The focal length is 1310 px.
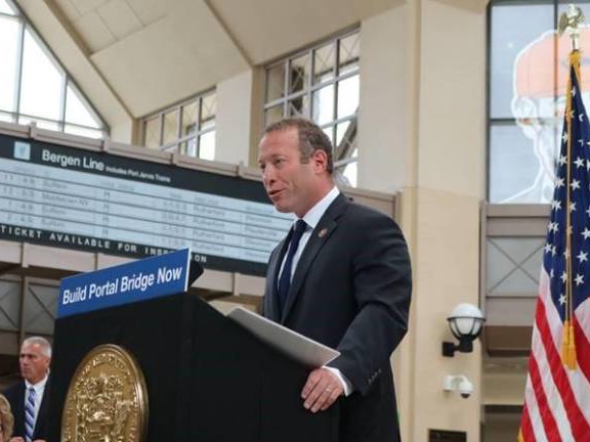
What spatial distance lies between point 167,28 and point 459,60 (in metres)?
5.18

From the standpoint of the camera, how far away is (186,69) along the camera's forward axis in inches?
775

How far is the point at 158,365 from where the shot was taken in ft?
10.1

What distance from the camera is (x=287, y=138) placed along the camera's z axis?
142 inches

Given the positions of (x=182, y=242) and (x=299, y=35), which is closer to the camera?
(x=182, y=242)

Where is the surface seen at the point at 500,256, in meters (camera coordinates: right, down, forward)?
(2.49, 0.43, 15.82)

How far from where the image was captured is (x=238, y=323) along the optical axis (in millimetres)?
3136

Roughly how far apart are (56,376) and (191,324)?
651 millimetres

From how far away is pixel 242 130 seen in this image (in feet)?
60.8

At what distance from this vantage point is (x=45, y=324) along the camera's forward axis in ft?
54.9

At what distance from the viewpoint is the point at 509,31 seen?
56.1 ft

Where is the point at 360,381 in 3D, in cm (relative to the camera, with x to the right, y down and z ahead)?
(17, 41, 336)

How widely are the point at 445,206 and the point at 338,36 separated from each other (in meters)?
3.14

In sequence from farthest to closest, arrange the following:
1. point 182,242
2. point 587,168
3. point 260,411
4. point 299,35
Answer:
point 299,35 → point 182,242 → point 587,168 → point 260,411

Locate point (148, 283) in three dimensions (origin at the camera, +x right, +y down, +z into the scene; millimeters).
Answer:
(-357, 153, 3174)

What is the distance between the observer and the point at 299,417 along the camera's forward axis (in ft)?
10.5

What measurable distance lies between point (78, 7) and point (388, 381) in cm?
1763

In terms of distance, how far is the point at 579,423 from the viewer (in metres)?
9.39

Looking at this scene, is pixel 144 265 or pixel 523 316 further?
pixel 523 316

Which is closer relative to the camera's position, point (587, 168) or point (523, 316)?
point (587, 168)

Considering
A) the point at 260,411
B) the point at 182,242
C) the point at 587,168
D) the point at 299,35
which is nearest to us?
the point at 260,411

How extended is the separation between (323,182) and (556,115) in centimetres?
1352

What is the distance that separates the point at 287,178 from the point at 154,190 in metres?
11.0
